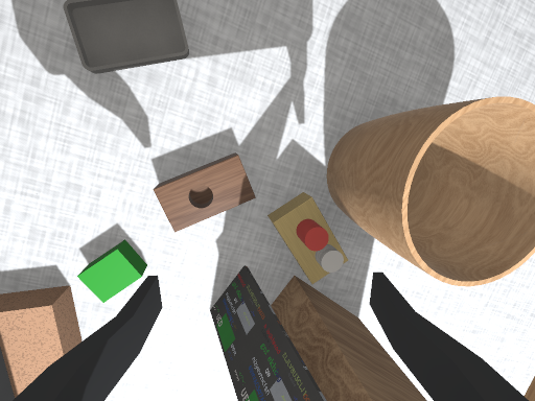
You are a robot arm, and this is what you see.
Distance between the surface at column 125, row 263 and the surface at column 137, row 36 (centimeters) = 16.0
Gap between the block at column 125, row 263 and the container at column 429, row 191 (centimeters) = 16.0
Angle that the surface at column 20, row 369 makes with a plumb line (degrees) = 90
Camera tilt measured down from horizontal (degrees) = 73
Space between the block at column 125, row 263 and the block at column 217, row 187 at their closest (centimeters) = 4.1
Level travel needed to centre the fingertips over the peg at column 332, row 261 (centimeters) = 7.1
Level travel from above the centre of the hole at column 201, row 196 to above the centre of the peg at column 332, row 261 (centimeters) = 11.1
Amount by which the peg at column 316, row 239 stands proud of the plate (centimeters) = 2.2
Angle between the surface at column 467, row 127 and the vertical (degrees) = 3
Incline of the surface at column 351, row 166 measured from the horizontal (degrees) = 87
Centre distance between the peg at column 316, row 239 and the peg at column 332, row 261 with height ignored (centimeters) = 2.8
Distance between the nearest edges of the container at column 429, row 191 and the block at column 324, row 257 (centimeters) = 1.6
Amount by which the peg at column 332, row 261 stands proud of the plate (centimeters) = 1.4
